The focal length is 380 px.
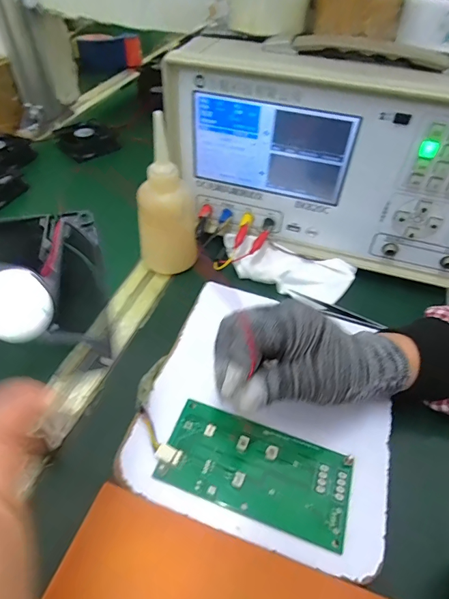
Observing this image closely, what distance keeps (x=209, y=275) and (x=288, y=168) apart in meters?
0.140

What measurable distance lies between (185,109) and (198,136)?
0.029 m

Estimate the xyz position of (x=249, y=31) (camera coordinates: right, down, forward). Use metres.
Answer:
(0.025, -0.272, 0.390)

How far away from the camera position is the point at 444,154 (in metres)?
0.328

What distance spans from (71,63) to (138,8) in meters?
0.273

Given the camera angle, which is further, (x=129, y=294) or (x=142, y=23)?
(x=142, y=23)

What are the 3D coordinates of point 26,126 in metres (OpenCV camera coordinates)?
(-0.338, -0.295, 0.655)

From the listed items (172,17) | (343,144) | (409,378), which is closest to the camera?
(409,378)

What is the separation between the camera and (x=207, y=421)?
0.988 ft

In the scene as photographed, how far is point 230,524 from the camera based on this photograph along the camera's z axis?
0.256 meters

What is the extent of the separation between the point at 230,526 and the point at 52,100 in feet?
2.292

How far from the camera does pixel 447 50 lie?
0.342m

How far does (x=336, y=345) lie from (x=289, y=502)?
115mm

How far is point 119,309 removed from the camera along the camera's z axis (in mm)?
403

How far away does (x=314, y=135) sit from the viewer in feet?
1.177

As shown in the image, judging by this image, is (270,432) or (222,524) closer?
(222,524)

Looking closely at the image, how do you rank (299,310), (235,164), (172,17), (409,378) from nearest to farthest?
1. (299,310)
2. (409,378)
3. (235,164)
4. (172,17)

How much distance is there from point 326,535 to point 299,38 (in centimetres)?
41.8

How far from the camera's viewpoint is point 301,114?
0.349m

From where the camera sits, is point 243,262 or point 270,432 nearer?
point 270,432

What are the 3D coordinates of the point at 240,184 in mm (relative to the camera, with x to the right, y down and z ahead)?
(17, -125, 417)

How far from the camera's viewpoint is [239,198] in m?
0.429

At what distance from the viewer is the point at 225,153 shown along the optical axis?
40.0 centimetres
